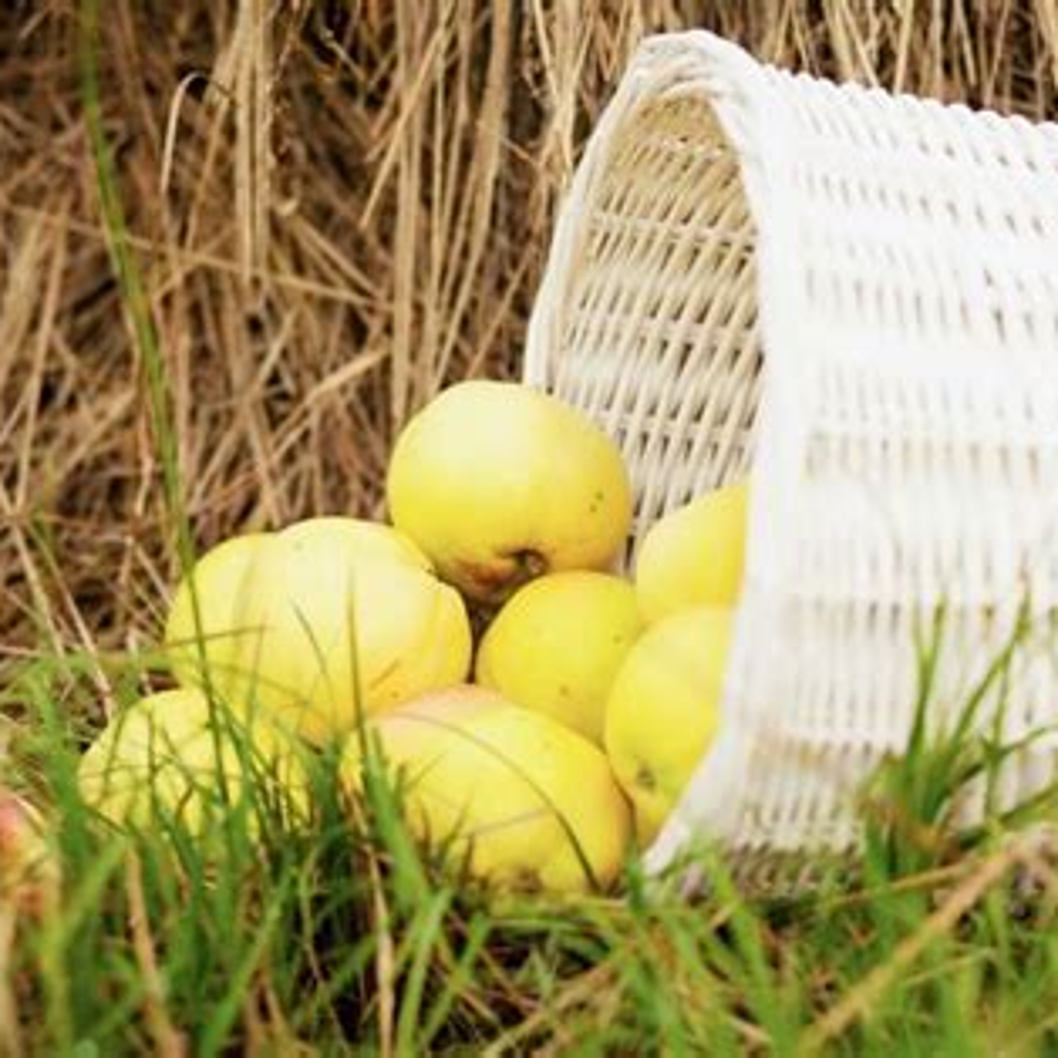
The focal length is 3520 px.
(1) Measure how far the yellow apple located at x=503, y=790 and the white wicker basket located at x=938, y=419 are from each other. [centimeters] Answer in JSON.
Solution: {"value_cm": 16.5}
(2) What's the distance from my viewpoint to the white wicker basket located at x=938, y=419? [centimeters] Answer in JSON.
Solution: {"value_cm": 98.3}
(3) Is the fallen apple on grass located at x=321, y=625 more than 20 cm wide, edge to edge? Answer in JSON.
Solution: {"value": false}
